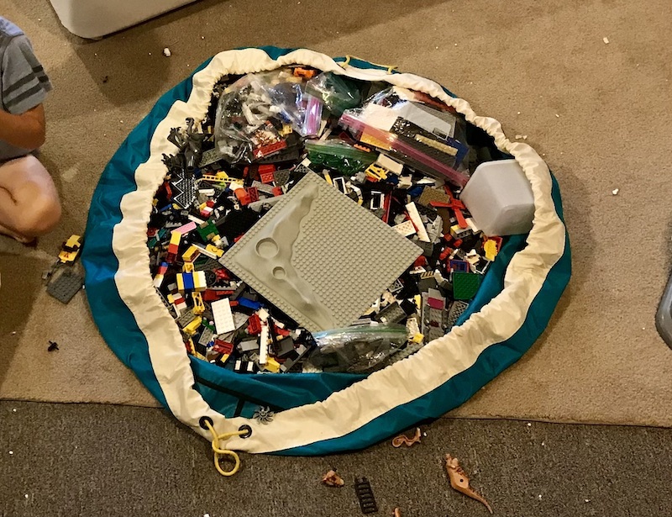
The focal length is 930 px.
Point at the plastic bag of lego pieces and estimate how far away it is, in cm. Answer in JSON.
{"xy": [404, 146], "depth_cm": 174.6}
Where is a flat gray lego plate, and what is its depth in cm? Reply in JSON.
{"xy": [320, 256], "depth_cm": 170.4}
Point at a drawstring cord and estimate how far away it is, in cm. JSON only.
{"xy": [220, 450], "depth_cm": 156.5}
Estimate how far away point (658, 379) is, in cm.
166.0
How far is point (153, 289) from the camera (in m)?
1.625
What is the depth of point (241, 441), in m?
1.576
